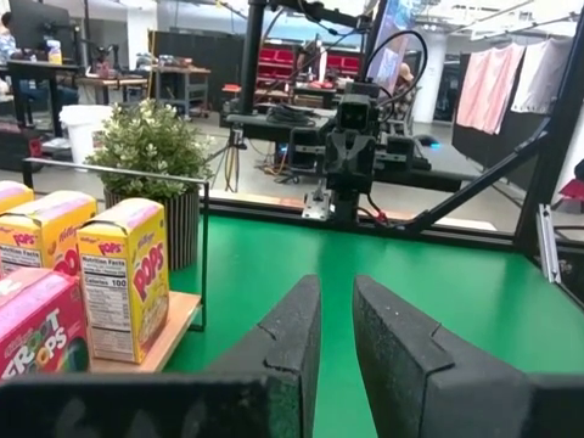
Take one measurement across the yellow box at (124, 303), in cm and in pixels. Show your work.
True size ≈ 13.2 cm
Edge pixels: (120, 204), (127, 361)
Apparent size = sqrt((127 - 120)^2 + (361 - 204)^2) = 157 px
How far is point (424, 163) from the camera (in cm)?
114.1
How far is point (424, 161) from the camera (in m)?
1.141
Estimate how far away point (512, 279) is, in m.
0.661
